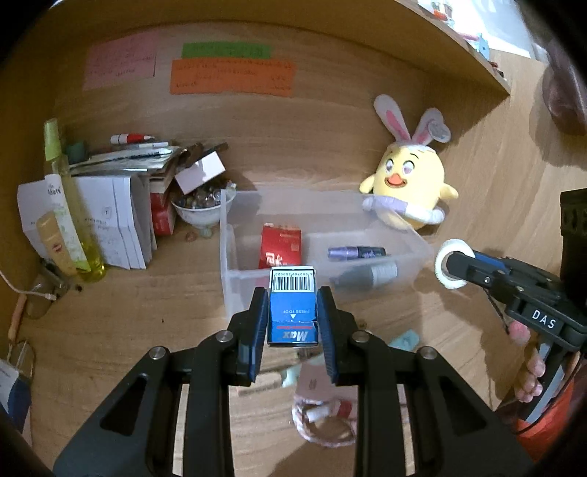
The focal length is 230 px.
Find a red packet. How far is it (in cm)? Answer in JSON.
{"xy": [280, 246], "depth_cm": 30.1}
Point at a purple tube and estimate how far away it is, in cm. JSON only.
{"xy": [356, 252], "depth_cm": 30.9}
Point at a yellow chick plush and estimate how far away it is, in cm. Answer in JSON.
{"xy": [411, 184], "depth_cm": 35.7}
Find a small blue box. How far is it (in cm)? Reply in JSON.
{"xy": [292, 307], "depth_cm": 11.9}
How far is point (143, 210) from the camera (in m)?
0.242
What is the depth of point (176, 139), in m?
0.317
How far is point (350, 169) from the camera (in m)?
0.461
